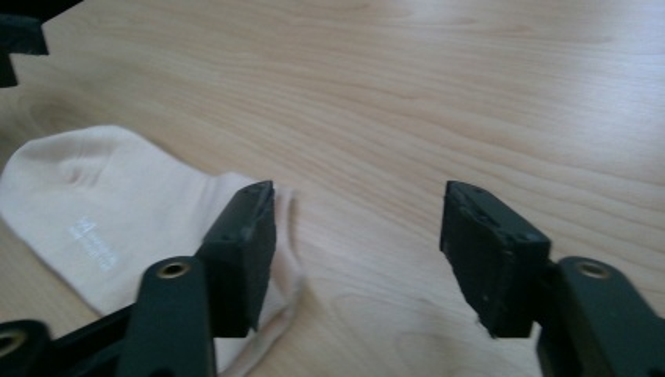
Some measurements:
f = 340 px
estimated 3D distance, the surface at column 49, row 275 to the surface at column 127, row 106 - 5.5 inches
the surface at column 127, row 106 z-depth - 10.4 inches
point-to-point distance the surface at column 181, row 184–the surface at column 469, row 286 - 6.8 inches
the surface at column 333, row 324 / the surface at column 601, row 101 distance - 7.2 inches
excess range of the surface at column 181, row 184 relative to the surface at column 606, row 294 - 5.6 inches
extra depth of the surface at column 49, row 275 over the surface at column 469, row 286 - 3.8 inches
